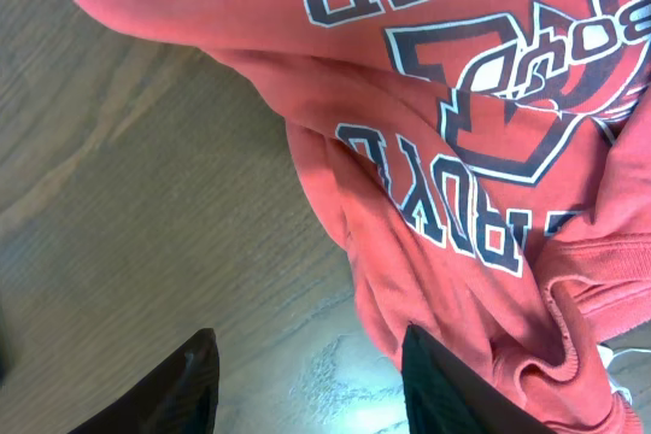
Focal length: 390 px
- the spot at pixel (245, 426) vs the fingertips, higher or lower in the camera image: lower
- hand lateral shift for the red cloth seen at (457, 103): 0.07 m to the right
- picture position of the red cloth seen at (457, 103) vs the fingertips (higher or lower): higher
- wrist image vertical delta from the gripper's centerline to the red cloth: 0.04 m up
